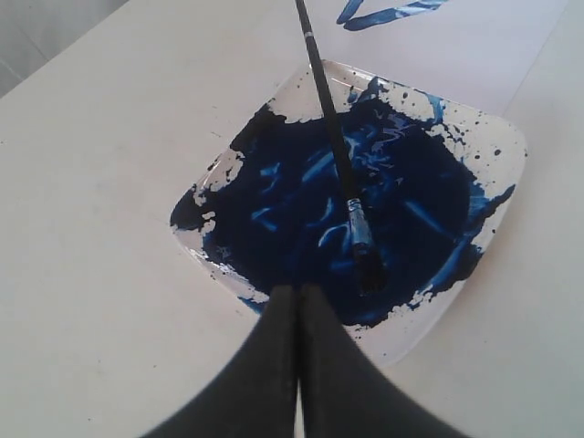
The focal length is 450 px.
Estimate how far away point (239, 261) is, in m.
0.368
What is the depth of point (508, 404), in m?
0.280
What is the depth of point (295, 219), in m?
0.381
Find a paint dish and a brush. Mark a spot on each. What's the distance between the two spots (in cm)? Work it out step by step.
Paint dish: at (436, 161), depth ≈ 37.4 cm
Brush: at (368, 259), depth ≈ 34.5 cm
Difference in the image plane ≈ 9.9 cm
Depth difference = 37.4 - 34.5 = 2.9 cm
Straight-line distance = √(difference in the image plane² + depth difference²) = √(9.9² + 2.9²) = 10.3 cm
